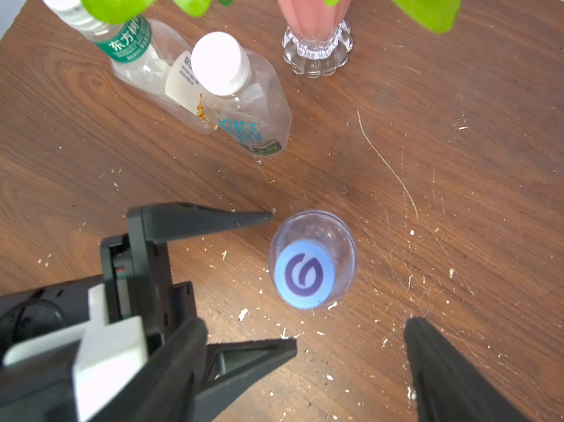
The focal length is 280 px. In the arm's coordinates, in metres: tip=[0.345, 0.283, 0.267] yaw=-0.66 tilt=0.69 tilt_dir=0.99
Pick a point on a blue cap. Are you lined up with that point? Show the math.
Blue cap: at (306, 267)
Spot straight below the gripper: (302, 302)
Gap right in the image ≈ 0.002 m
Gap up in the image ≈ 0.015 m
Image right, in the arm's axes = (cos(yaw), sin(yaw)) = (cos(-0.66), sin(-0.66)) = (0.790, -0.613)
Image up, in the arm's axes = (-sin(yaw), cos(yaw)) = (0.613, 0.790)
Move = gap right × image right + gap up × image up = 0.002 × (0.790, -0.613) + 0.015 × (0.613, 0.790) = (0.011, 0.011) m
New position = tip + move = (0.345, 0.283) + (0.011, 0.011) = (0.356, 0.294) m
Length of the move = √(0.011² + 0.011²) = 0.016 m
Lined up (within 0.02 m)? 0.016 < 0.02, so yes
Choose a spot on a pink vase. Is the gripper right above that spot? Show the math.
Pink vase: at (317, 41)
Spot straight below the gripper: (302, 302)
Gap right in the image ≈ 0.013 m
Gap up in the image ≈ 0.241 m
Image right, in the arm's axes = (cos(yaw), sin(yaw)) = (cos(-0.66), sin(-0.66)) = (0.790, -0.613)
Image up, in the arm's axes = (-sin(yaw), cos(yaw)) = (0.613, 0.790)
Move = gap right × image right + gap up × image up = 0.013 × (0.790, -0.613) + 0.241 × (0.613, 0.790) = (0.158, 0.182) m
New position = tip + move = (0.345, 0.283) + (0.158, 0.182) = (0.503, 0.465) m
Length of the move = √(0.158² + 0.182²) = 0.241 m
Lined up (within 0.02 m)? 0.241 ≥ 0.02, so no
